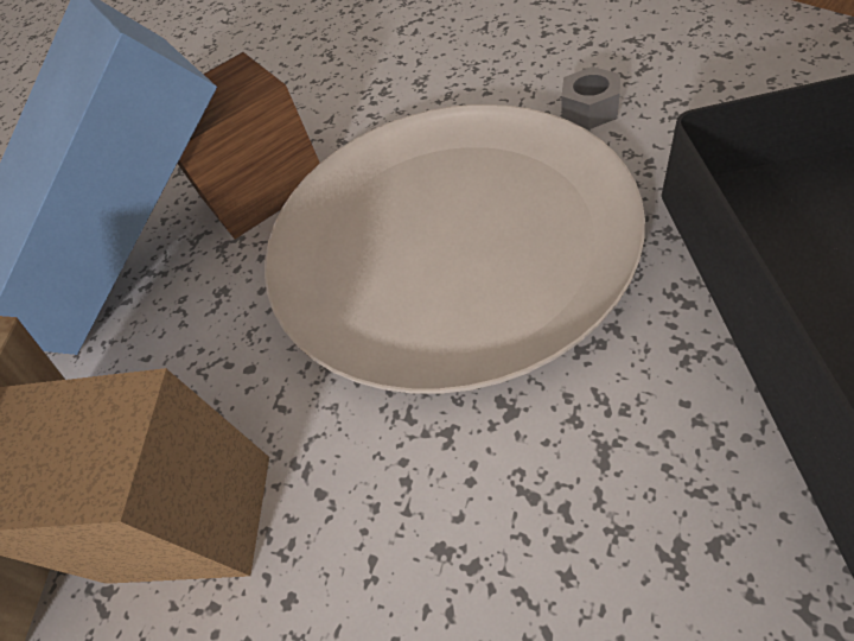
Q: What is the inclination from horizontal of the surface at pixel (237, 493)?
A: 90 degrees
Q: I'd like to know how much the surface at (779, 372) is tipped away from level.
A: 90 degrees
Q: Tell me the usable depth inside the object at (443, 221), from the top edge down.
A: 1.4 centimetres
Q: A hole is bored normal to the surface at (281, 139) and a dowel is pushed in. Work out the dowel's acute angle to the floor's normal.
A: 90 degrees
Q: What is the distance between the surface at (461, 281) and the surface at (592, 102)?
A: 13.3 centimetres
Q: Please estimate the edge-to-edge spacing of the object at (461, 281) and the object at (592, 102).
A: 1.6 centimetres
